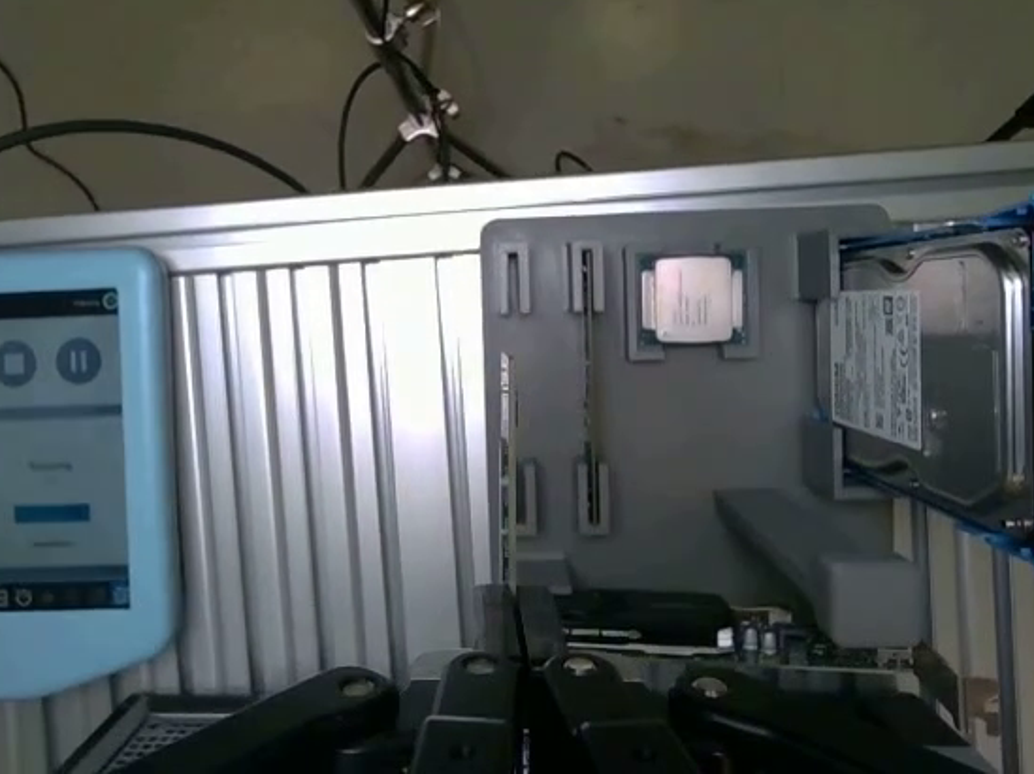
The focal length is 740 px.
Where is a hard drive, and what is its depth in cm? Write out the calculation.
Position in the image: (931, 407)
Endpoints: (930, 240), (932, 502)
Size in pixels = √((932 − 930)² + (502 − 240)²) = 262 px
True size ≈ 10.0 cm
Depth = focal length × true size / size in pixels = 740 × 10.0 / 262 = 28.2 cm
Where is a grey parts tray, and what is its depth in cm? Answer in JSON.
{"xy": [701, 424], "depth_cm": 38.3}
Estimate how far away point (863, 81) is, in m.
1.206
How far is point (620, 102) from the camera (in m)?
1.228
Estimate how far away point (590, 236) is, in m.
0.382
